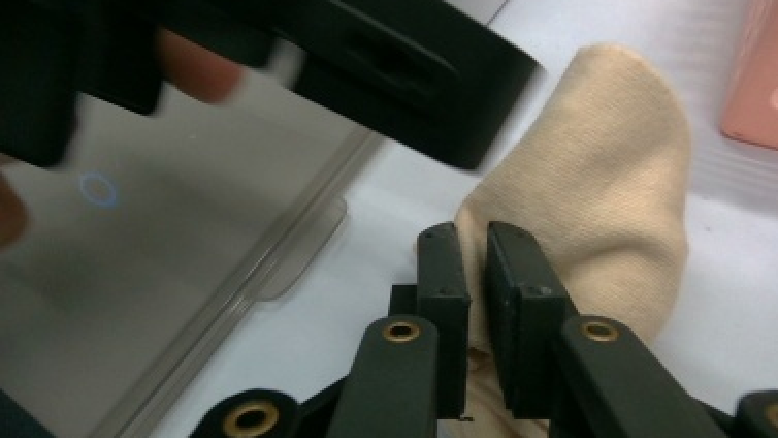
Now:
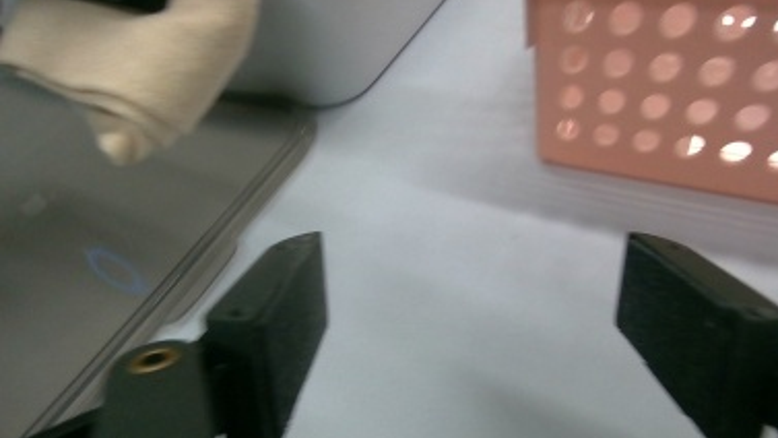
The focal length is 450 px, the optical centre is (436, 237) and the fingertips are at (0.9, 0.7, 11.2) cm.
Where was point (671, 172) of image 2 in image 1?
out of view
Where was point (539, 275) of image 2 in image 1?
[754, 281]
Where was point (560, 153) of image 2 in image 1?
[758, 128]
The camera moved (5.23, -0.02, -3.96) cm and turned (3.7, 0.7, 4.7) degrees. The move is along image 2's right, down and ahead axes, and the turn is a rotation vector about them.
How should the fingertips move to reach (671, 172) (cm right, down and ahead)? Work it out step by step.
Same point in image 1: out of view, so can't triangulate
Estimated depth ≈ 18.1 cm
Right of the camera = (x - centre x) · depth / focal length = (671 - 436) · 18.1 / 450 = 9.5 cm
Down from the camera = (y - centre y) · depth / focal length = (172 - 237) · 18.1 / 450 = -2.6 cm
From the fingertips = (right, down, depth) - fingertips = (9.5, -2.6, 18.1) - (0.9, 0.7, 11.2) = (8.6, -3.3, 6.9) cm
Between the fingers? no
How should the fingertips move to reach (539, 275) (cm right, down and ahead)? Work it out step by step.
Same point in image 1: (754, 281)
Lens distortion: small
With the camera's turn undone = (754, 281) rotated by (-3.7, -0.7, -4.7) degrees = (752, 284)
Disparity in x = 752 - 539 = 213 px
Pixels from centre = 752 - 436 = 316 px
Depth = (focal length · move right - pixels from centre · move ahead) / disparity = (450 · 5.23 - 316 · (-3.96)) / 213 = (2353.5 - (-1251.36)) / 213 = 3604.86 / 213 = 16.9 cm
Right of the camera = (x - centre x) · depth / focal length = (539 - 436) · 16.9 / 450 = 3.9 cm
Down from the camera = (y - centre y) · depth / focal length = (275 - 237) · 16.9 / 450 = 1.4 cm
From the fingertips = (right, down, depth) - fingertips = (3.9, 1.4, 16.9) - (0.9, 0.7, 11.2) = (3.0, 0.7, 5.7) cm
Between the fingers? no
